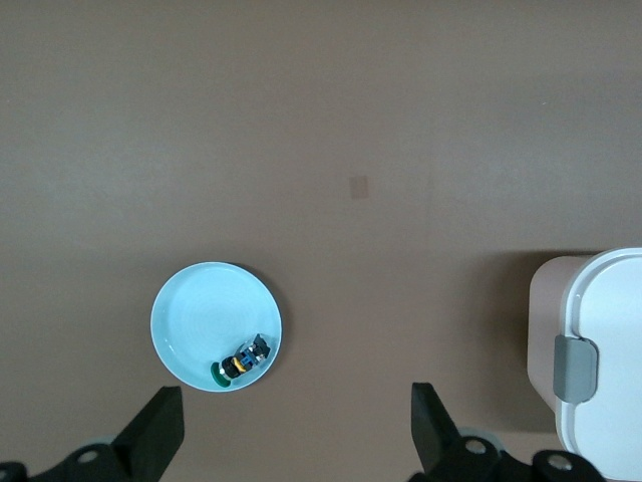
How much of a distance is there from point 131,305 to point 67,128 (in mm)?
266

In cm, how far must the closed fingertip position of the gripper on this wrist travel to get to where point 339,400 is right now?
42.3

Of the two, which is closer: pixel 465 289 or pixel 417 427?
pixel 417 427

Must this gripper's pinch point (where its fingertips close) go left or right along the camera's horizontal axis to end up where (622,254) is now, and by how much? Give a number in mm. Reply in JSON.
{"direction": "right", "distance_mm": 298}

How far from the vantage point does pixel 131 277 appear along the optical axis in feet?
1.826

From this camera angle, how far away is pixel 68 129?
54.3cm

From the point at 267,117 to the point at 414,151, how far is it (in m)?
0.203

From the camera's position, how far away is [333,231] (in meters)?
0.534

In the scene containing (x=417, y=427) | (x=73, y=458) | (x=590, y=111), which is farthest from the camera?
(x=590, y=111)

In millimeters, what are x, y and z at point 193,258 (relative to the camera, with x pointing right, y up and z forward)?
(-185, -19, 549)

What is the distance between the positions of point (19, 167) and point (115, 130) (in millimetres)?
154

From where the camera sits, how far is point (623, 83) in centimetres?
49.6

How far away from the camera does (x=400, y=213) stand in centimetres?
52.7

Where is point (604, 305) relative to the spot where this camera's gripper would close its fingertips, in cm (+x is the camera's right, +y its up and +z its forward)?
(28.2, 0.4, 21.0)

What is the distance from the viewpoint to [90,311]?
1.853ft

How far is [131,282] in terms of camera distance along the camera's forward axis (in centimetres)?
55.7

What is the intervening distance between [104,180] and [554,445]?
736 millimetres

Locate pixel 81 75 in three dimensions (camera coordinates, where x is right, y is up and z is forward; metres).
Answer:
(-0.337, 0.235, 0.535)

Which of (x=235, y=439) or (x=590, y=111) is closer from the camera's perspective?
(x=590, y=111)

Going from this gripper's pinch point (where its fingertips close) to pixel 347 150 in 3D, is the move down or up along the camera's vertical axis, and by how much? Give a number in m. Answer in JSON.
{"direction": "up", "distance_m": 0.190}

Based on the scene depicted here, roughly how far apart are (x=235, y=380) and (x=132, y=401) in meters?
0.168

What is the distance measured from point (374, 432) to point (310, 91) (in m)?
0.484

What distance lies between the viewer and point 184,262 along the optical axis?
550 mm

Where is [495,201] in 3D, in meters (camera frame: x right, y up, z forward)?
(0.229, 0.059, 0.518)

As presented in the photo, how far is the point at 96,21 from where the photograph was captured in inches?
20.74

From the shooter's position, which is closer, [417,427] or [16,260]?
[417,427]

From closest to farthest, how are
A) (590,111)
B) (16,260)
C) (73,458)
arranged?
1. (73,458)
2. (590,111)
3. (16,260)
